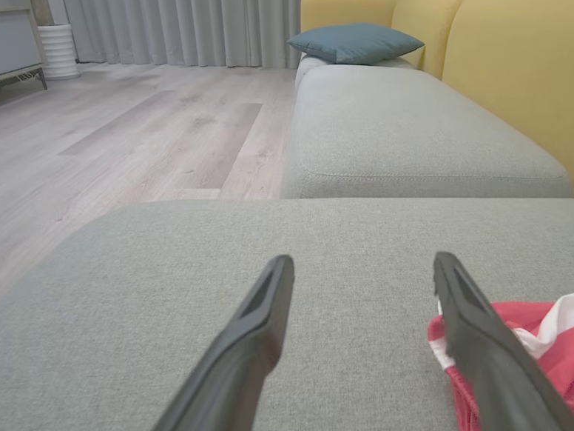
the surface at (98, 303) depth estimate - 32.5cm
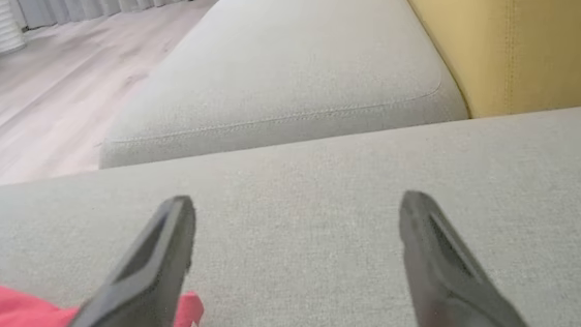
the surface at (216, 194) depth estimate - 46.8cm
